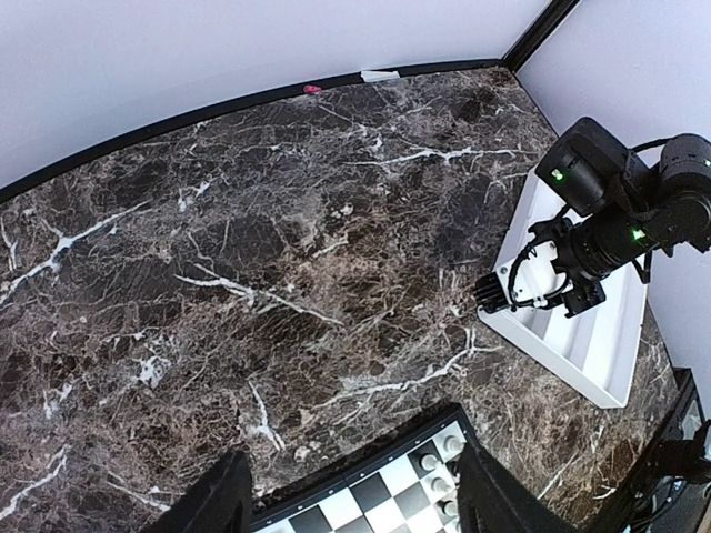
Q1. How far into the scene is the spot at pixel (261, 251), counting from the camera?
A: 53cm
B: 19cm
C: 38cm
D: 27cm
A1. C

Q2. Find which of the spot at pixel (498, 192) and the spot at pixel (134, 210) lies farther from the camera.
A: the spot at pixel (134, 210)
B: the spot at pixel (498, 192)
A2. B

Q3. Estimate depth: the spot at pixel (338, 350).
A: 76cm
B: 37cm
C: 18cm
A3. B

